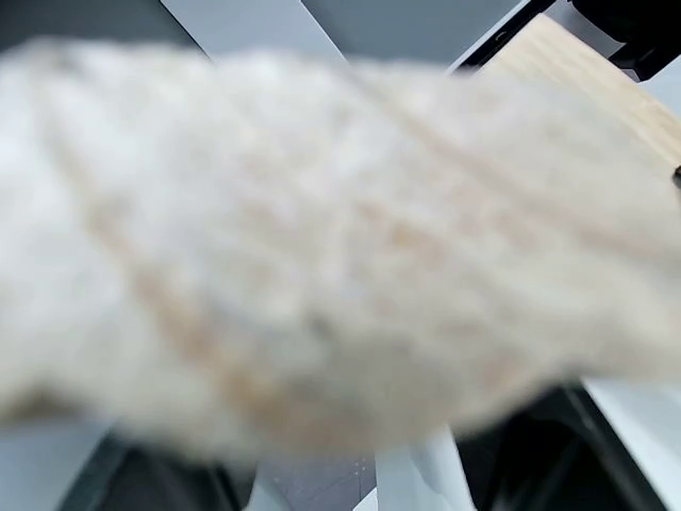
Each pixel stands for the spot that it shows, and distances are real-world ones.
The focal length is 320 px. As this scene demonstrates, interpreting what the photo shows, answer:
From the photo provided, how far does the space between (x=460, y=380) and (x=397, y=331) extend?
0.054 ft

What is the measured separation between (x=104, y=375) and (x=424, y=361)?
5.9 centimetres

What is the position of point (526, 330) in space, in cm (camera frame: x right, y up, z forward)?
(4.3, -1.4, 7.6)

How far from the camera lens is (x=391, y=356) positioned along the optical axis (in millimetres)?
69

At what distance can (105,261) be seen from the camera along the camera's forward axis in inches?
2.85

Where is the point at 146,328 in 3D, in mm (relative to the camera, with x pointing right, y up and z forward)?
(-37, -10, 61)

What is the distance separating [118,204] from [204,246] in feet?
0.09

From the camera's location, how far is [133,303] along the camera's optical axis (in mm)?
65

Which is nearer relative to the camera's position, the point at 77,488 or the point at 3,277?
the point at 77,488

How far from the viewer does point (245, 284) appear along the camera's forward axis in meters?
0.07

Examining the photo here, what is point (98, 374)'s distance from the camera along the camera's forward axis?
54mm

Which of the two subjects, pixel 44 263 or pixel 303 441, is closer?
pixel 303 441

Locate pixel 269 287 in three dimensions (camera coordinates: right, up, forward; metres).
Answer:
(-0.017, -0.004, 0.076)

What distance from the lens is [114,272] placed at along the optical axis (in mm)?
70

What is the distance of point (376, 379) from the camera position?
6.5 cm

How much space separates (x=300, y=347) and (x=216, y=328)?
0.02 meters

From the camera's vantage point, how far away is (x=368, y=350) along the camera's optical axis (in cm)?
7.0

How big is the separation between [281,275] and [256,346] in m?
0.02

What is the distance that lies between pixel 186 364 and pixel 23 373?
0.081 feet

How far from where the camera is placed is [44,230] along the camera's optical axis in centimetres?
7.8

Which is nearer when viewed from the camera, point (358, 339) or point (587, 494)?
point (587, 494)
